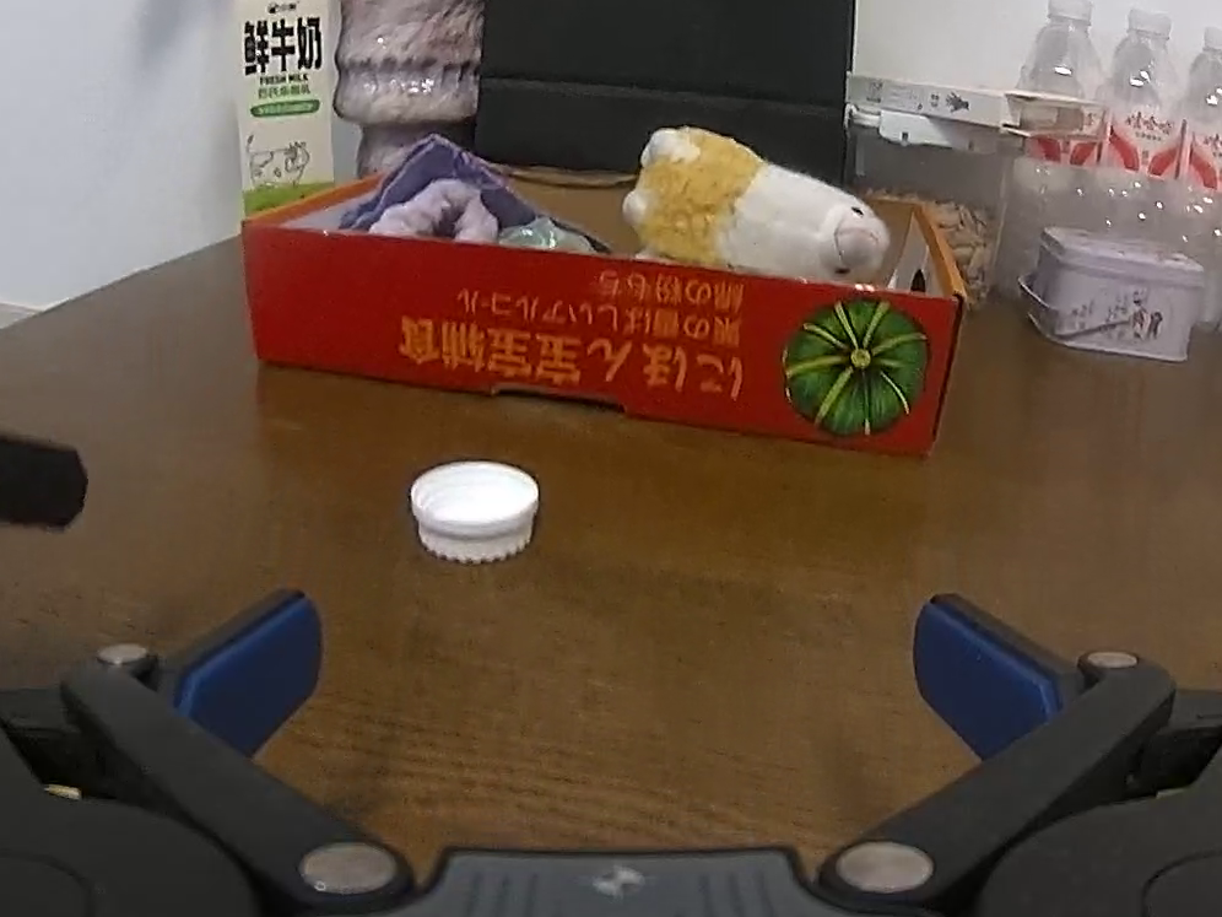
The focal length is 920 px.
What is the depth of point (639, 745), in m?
0.21
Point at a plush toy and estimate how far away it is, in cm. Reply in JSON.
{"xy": [710, 200], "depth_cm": 39.2}
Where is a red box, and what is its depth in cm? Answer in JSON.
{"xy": [847, 366], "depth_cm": 36.2}
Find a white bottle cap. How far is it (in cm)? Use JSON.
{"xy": [471, 510], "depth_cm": 28.5}
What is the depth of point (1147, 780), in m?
0.07
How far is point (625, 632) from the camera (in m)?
0.26
